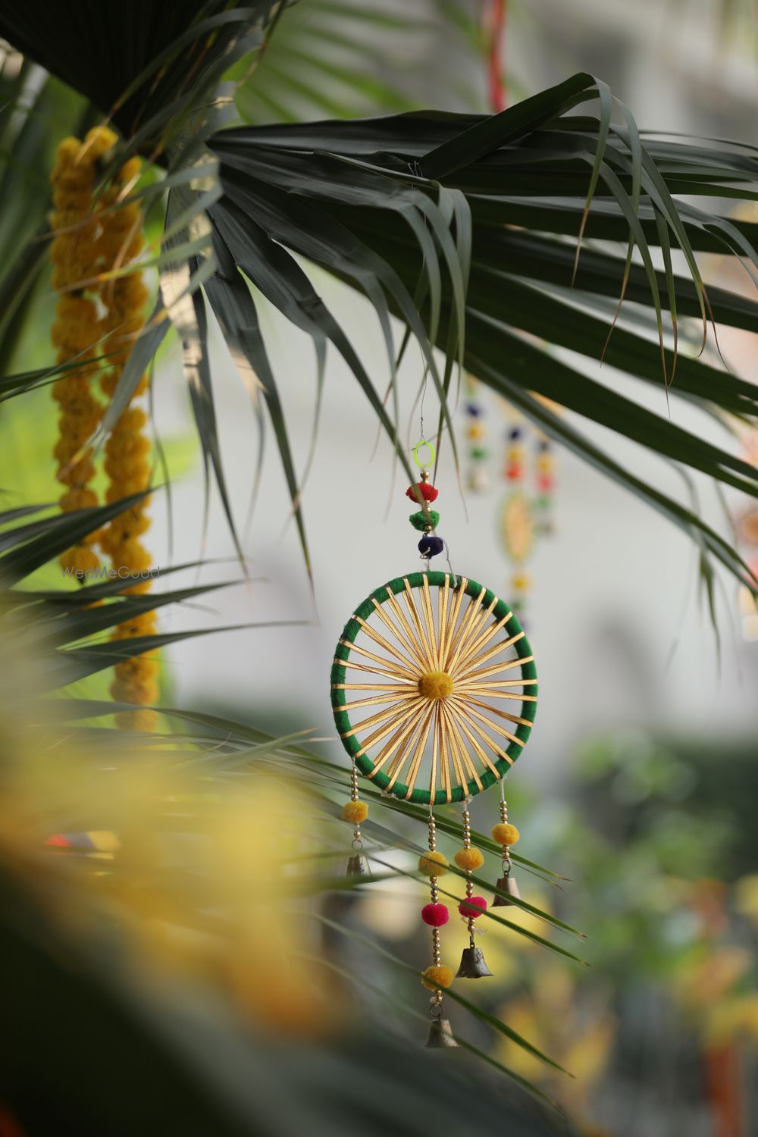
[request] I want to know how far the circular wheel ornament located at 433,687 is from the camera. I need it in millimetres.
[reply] 918 millimetres
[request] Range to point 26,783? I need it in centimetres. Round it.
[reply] 47 centimetres
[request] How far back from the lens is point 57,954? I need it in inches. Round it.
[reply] 17 inches
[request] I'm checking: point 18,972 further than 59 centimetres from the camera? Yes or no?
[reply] no
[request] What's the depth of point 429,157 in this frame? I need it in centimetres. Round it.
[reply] 80 centimetres
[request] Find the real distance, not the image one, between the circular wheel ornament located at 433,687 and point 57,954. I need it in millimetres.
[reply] 517 millimetres
